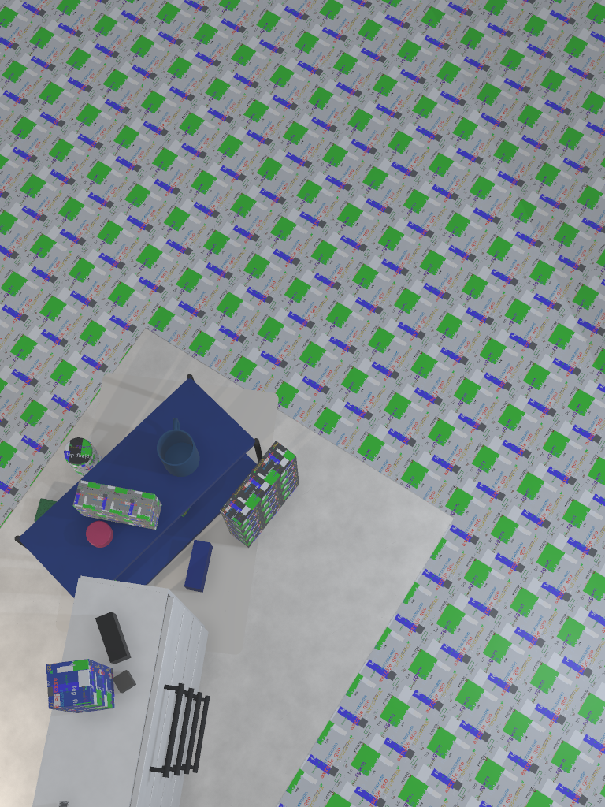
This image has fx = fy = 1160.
distance camera the box at column 261, row 494

2.48 m.

distance camera the cylinder at column 99, row 533

2.43 m.

distance camera the block at column 198, row 566

2.66 m.

distance camera the spot at pixel column 222, row 493

2.75 m.

distance camera the spot at pixel column 217, row 366

3.70 m.

